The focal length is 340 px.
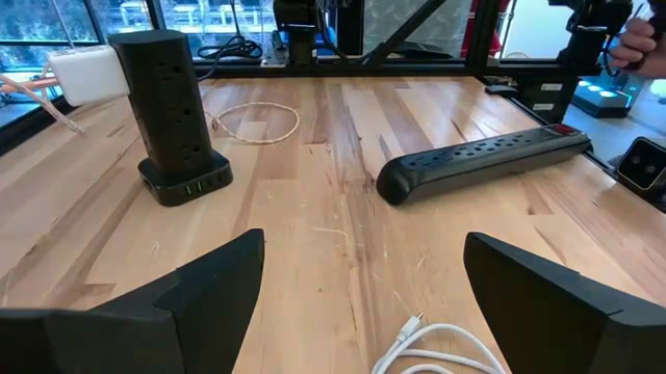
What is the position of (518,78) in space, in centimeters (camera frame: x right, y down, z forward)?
(40.6, -25.1, 74.4)

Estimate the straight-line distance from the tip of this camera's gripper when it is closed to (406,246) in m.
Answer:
0.20

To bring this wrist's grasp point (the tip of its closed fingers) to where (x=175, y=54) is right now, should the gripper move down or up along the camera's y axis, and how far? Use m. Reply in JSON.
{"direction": "up", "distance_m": 0.141}

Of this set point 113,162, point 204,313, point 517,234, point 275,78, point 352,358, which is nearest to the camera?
point 204,313

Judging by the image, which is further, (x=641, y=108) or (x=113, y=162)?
(x=641, y=108)

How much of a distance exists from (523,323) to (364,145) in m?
0.39

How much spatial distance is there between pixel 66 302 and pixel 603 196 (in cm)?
50.7

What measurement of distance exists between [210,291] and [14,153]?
1.832 feet

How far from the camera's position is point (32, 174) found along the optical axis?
1.325 feet

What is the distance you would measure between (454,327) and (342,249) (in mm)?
109

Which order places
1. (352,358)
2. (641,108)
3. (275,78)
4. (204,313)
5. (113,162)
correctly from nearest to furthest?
(204,313) < (352,358) < (113,162) < (275,78) < (641,108)

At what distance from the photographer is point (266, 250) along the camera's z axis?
29.6 cm

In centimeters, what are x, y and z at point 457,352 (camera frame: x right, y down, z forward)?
(7.9, 10.5, 21.8)

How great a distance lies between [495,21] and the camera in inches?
26.55

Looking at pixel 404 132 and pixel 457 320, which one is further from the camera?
pixel 404 132

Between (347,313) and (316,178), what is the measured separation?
0.18m

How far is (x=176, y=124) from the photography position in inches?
12.90

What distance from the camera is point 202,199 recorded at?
1.178ft

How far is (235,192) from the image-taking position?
36.9 cm

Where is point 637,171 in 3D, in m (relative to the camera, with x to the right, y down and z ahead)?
(0.327, -0.021, 0.363)

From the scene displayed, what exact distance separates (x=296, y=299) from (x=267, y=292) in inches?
0.92

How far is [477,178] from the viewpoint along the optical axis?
0.37 m

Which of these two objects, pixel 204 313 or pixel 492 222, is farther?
pixel 492 222

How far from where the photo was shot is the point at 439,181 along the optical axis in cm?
34.5

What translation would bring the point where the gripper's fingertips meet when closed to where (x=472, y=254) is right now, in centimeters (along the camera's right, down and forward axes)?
(3.1, 0.0, -0.8)

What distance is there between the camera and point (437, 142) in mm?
462

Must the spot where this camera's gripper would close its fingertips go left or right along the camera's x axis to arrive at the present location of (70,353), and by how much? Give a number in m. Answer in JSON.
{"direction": "left", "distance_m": 0.040}
